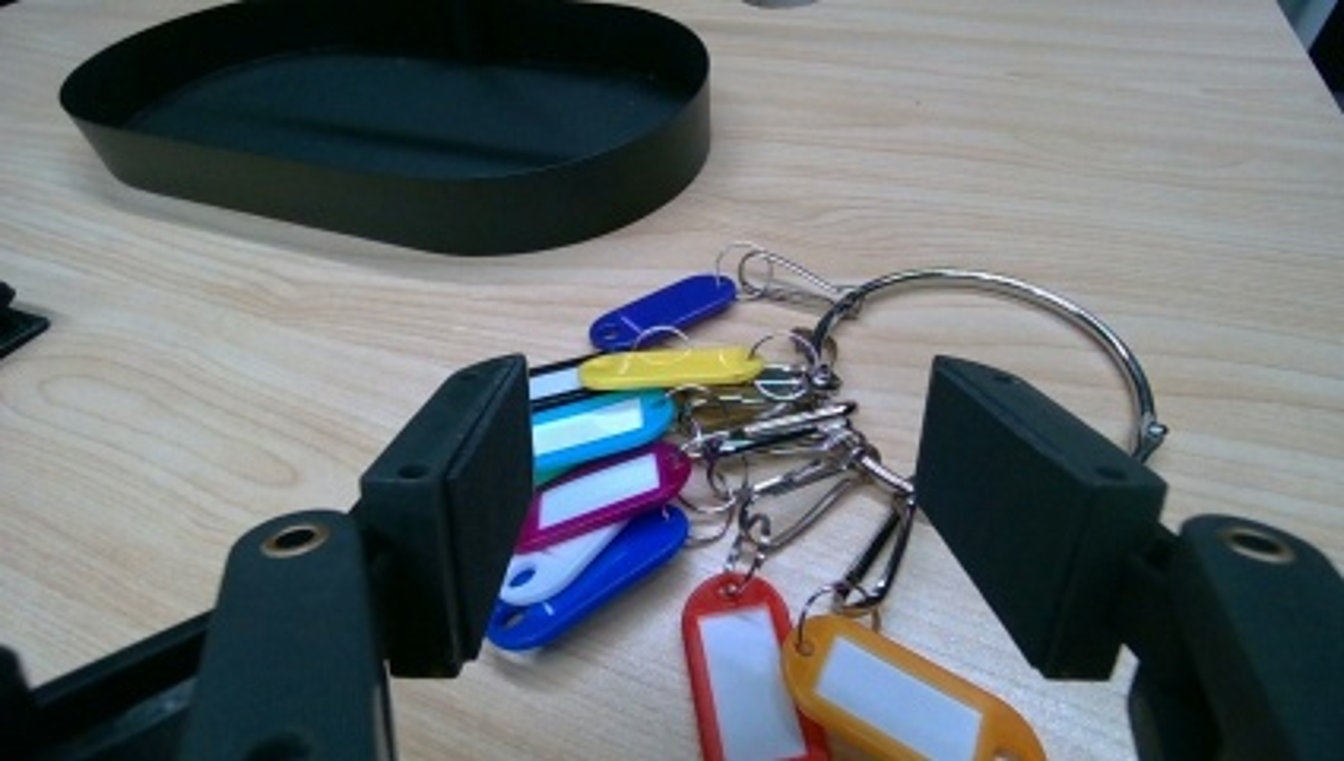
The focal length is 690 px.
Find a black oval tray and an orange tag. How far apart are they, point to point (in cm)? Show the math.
Black oval tray: at (486, 128), depth ~ 30.2 cm
Orange tag: at (889, 702), depth ~ 12.1 cm
Difference across the image ~ 20.6 cm
Depth difference = 30.2 - 12.1 = 18.1 cm
Distance = sqrt(difference across the image**2 + depth difference**2) = sqrt(20.6**2 + 18.1**2) = 27.4 cm
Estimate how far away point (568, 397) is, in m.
0.177
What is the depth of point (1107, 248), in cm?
21.7
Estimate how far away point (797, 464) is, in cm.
16.4
